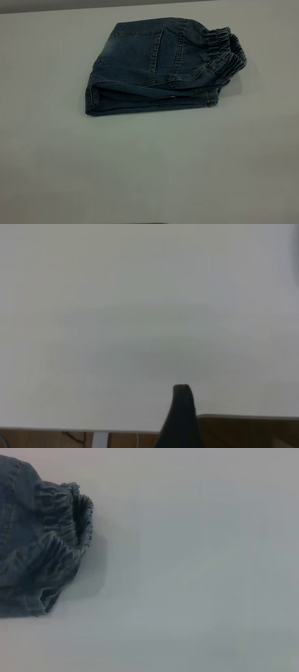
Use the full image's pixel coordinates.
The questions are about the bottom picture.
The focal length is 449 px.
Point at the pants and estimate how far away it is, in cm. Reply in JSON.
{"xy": [4, 539], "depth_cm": 51.6}
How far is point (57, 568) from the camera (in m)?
0.476
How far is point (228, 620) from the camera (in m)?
0.492
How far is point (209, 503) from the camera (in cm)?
59.2
